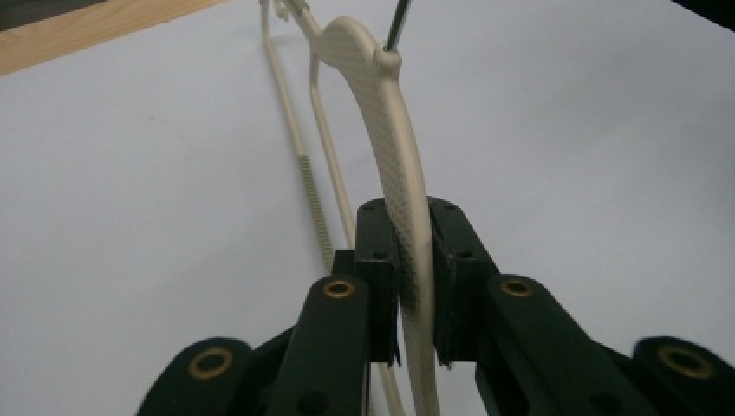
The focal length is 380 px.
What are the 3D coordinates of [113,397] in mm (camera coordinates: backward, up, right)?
(-163, -83, -112)

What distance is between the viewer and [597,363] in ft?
0.167

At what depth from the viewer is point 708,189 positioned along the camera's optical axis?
9.35 inches

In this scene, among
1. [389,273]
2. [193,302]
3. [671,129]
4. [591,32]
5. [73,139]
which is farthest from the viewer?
[591,32]

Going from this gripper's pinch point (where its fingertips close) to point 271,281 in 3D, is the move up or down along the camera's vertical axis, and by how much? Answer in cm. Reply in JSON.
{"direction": "down", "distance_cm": 3.1}

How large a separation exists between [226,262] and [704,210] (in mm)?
285

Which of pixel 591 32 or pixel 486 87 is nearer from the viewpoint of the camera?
pixel 486 87

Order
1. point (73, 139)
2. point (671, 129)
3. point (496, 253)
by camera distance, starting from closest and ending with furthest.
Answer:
point (496, 253)
point (73, 139)
point (671, 129)

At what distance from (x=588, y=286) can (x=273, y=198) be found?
0.595 ft

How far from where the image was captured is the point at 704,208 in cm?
23.0

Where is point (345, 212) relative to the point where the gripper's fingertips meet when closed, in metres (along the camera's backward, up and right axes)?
(-0.103, 0.005, -0.022)

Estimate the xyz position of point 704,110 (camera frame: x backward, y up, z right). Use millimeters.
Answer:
(-275, 72, 248)

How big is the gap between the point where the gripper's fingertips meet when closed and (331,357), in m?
0.062

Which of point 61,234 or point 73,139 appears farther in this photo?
point 73,139

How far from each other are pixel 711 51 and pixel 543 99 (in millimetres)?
170

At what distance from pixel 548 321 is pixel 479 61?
0.275 meters

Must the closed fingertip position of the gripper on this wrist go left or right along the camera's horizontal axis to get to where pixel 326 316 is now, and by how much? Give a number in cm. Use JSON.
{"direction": "left", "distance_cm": 1.7}

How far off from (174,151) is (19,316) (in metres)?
0.113

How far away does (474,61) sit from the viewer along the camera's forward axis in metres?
0.294

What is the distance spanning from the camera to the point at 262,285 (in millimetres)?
193

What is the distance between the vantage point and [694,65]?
302 millimetres

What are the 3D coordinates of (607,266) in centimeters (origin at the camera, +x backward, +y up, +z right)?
(-20.7, -3.2, 13.3)

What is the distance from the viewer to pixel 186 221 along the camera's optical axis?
0.211m

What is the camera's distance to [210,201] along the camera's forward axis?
0.713ft

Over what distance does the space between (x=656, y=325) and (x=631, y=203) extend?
75 millimetres

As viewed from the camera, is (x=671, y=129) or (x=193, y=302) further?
(x=671, y=129)

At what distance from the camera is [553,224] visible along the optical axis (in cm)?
22.0
